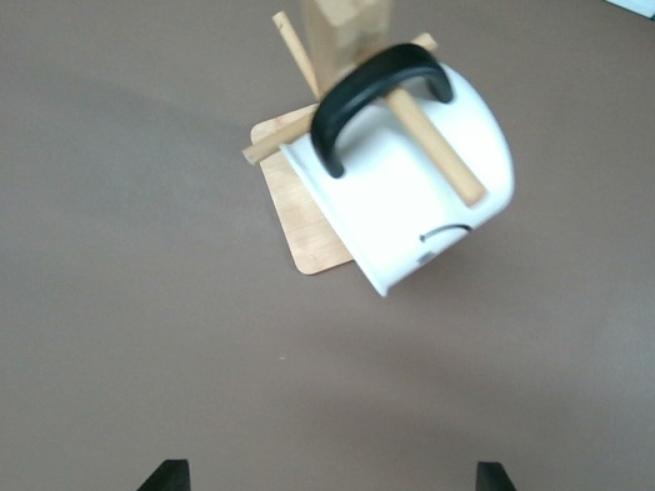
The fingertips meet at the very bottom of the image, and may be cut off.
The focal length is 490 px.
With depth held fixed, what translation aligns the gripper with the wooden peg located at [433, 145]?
right 3.7cm, up 12.1cm

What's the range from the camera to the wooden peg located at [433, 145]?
around 18.6cm

